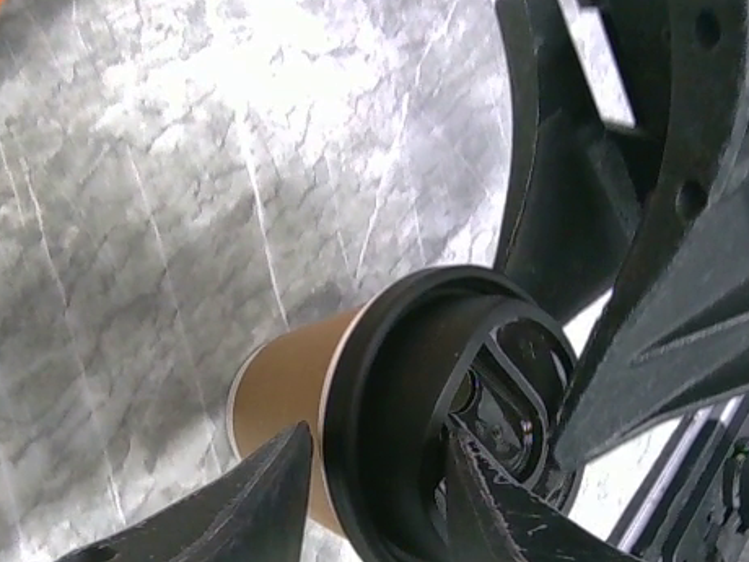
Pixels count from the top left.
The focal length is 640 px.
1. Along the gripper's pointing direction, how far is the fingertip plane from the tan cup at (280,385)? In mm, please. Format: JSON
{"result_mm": 32}
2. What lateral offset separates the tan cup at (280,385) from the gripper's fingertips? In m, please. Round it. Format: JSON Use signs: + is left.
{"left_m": 0.03}
